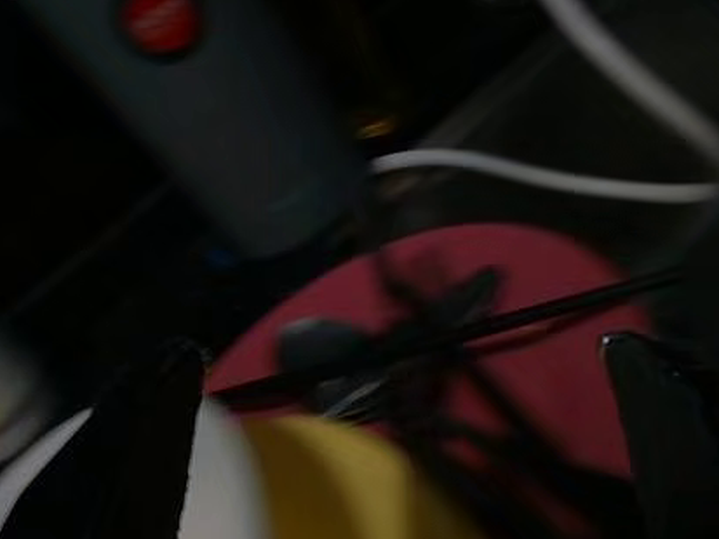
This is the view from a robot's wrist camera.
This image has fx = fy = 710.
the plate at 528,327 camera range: 23.9 centimeters
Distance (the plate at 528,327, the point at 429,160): 22.7 centimeters
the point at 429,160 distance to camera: 44.7 centimeters
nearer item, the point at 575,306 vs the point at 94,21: The point at 575,306
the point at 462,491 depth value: 19.2 centimeters
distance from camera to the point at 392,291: 29.3 centimeters
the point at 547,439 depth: 20.5 centimeters
